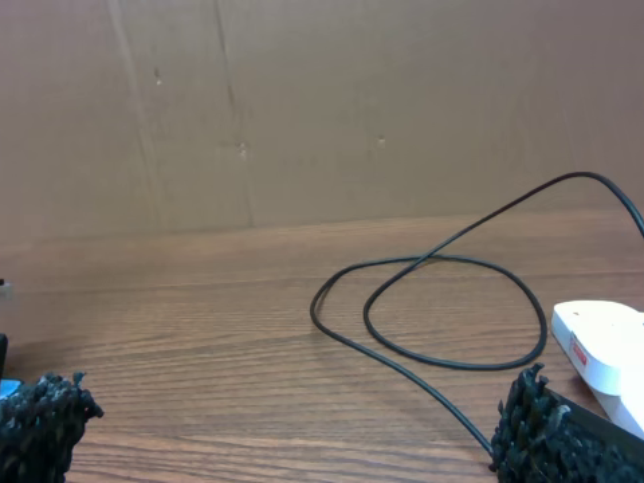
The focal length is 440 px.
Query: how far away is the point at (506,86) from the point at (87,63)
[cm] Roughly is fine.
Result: 55 centimeters.
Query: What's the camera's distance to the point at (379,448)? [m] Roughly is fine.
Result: 0.29 meters.
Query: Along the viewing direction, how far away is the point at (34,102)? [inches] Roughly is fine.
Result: 24 inches.
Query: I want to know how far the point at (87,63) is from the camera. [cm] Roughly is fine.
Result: 57 centimeters.
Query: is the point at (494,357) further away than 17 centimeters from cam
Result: Yes.
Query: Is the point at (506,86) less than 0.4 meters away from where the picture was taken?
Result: No.
